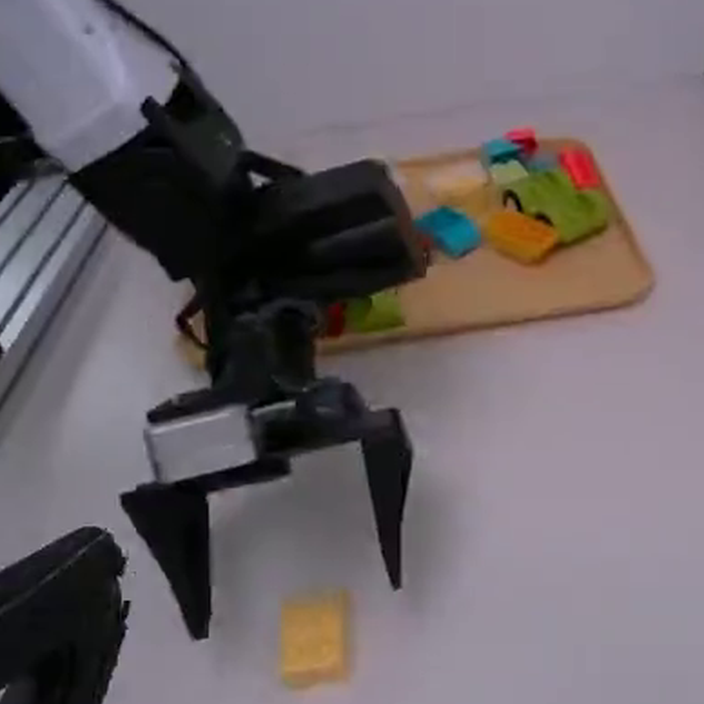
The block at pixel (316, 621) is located 31cm from the end effector's fingertips.
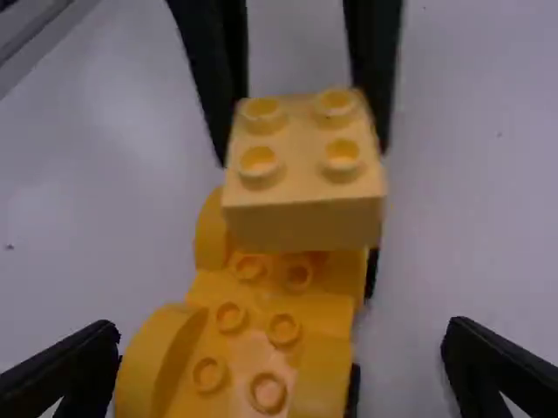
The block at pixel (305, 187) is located 5cm from the end effector's fingertips.
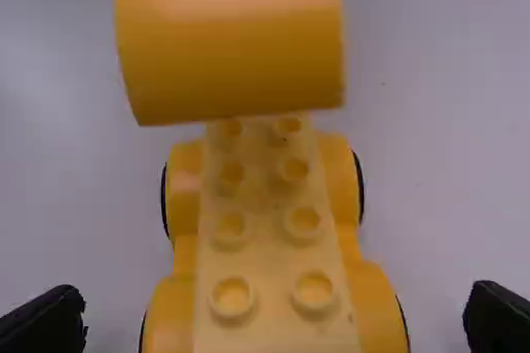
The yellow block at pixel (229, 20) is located 7cm from the end effector's fingertips.
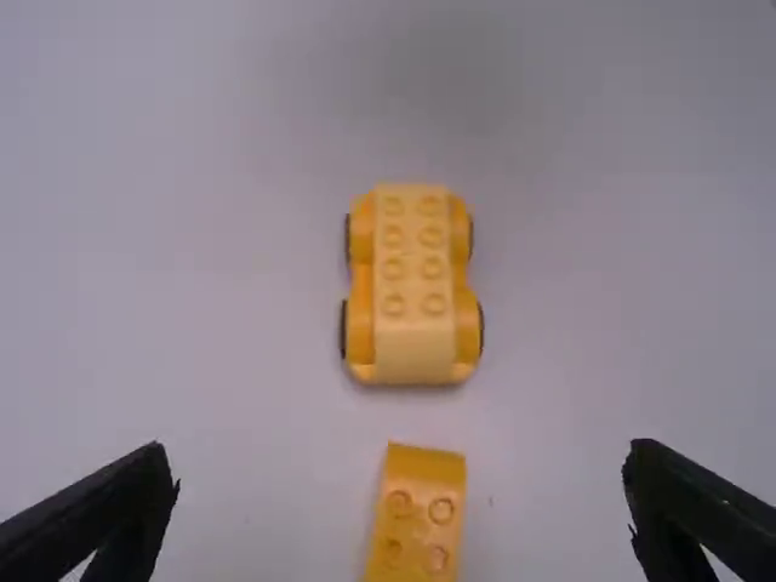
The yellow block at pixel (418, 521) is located 9cm from the end effector's fingertips.
